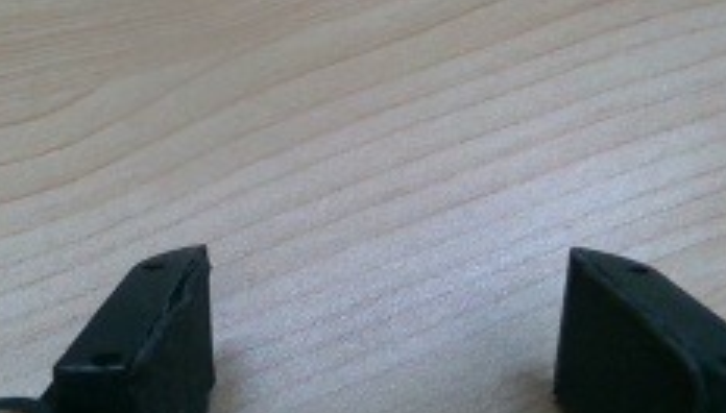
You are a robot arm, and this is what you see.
Tell me if the spot at <668, 54> is farther away than the spot at <411, 204>. (yes/no) -> Yes.
For this image, determine the depth of the spot at <539, 167>. -> 13.4 cm.
Determine the distance from the spot at <283, 167> to the spot at <295, 79>. -> 2.3 cm.
Find the distance between the spot at <295, 79> and the camera. -> 14.4 cm.
Tell me the distance from the viewpoint to the spot at <439, 276>. -> 11.9 cm.
Quick one: depth of the spot at <477, 345>? -> 11.2 cm.
How far away does the spot at <283, 167> sit from the point where this was shot? -> 13.1 cm.
